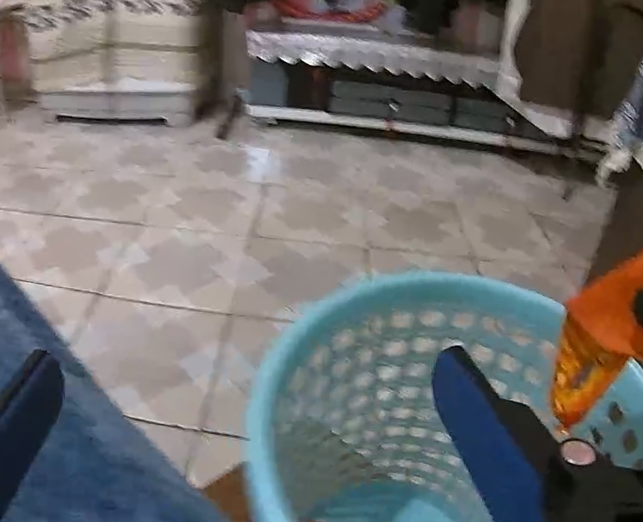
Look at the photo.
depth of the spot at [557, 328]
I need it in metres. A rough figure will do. roughly 0.30 m
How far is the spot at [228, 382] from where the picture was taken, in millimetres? roughly 843 mm
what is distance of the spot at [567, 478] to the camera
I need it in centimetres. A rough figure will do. roughly 7 cm
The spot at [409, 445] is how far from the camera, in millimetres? roughly 387 mm
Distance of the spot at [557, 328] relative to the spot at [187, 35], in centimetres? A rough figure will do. roughly 175 cm
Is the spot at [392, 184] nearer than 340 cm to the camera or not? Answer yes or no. yes
